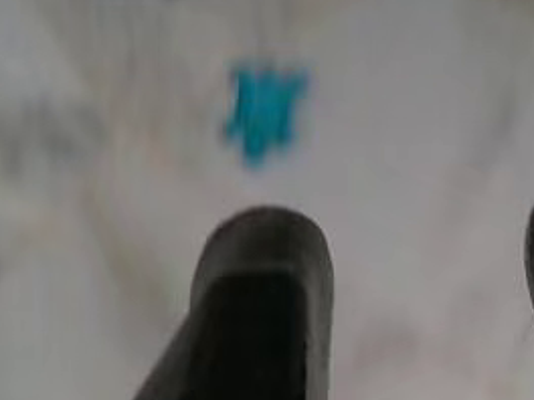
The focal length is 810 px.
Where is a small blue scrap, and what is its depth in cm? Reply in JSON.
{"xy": [268, 93], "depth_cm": 71.6}
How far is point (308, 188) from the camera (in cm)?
71.0
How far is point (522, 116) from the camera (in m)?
0.713
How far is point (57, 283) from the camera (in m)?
0.721
